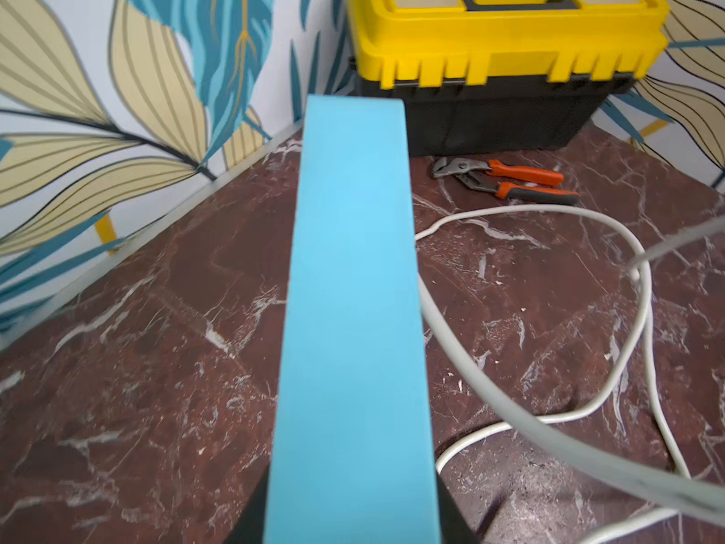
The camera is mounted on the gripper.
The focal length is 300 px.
Is it the case that the spot at pixel [592, 74] lies farther from the camera than the spot at pixel [327, 281]? Write 1 for yes and 0 for no.
1

Let me know whether the spot at pixel [633, 496] is farther from the camera than 0.24 meters. Write 1 for yes and 0 for no.
1

How far back from the lens is the spot at pixel [588, 434] (metres)?
0.33 meters

Which one is closer up, the spot at pixel [387, 327] or the spot at pixel [515, 66]?
the spot at pixel [387, 327]

Checking: how far is the spot at pixel [558, 365] from my camera right now (metres)?
0.36 meters

Estimate the distance that separates the spot at pixel [588, 434] and the spot at pixel [327, 281]. (in metres)
0.39 meters

How far is the spot at pixel [387, 327] away from the spot at pixel [592, 74] (metres)?
0.46 meters

